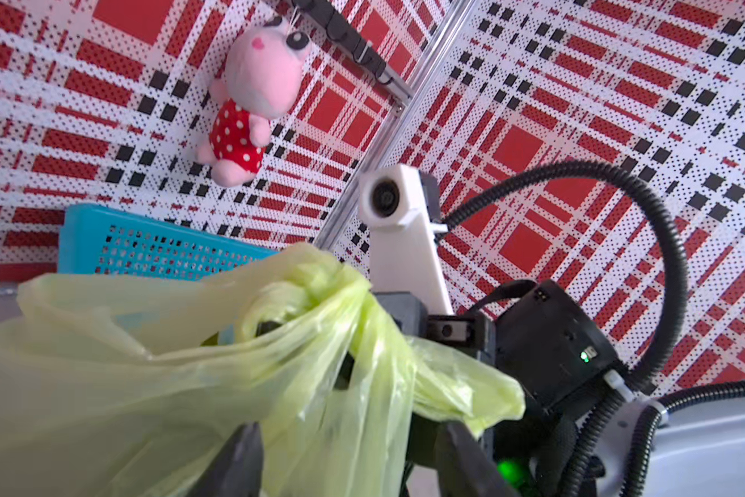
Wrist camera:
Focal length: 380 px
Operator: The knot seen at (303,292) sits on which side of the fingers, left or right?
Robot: Going by the photo, left.
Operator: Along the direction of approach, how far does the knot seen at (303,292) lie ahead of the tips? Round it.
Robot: That'd be 5 cm.
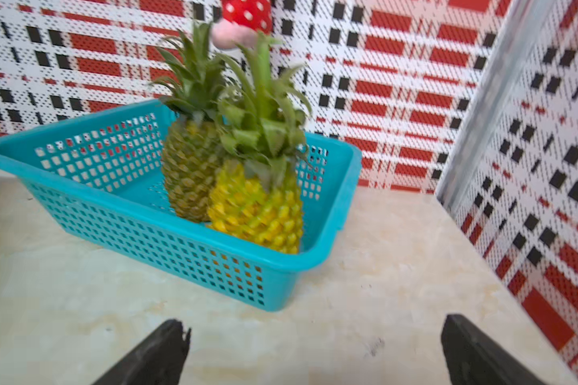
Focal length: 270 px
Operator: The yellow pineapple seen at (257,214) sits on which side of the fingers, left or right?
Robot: Going by the photo, left.
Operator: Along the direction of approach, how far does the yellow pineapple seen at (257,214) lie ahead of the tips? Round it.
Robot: That'd be 14 cm.
